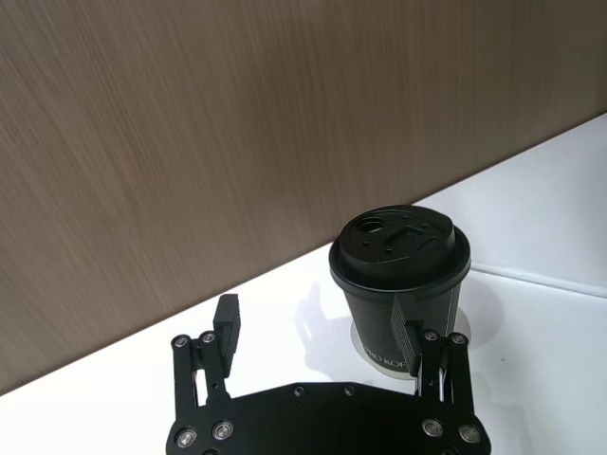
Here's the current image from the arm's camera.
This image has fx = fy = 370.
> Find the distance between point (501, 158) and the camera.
20.9 in
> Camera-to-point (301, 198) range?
15.9 in
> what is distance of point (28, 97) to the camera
10.5 in
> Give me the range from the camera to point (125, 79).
11.4 in
